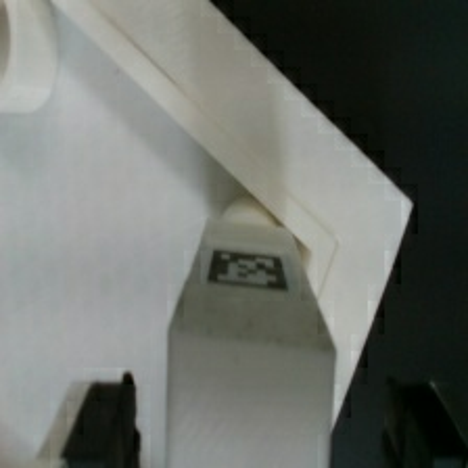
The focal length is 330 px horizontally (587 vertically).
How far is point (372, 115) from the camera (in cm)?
14.5
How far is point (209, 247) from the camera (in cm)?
10.0
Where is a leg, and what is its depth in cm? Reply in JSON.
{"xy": [251, 345], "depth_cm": 6.0}
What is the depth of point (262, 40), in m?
0.144
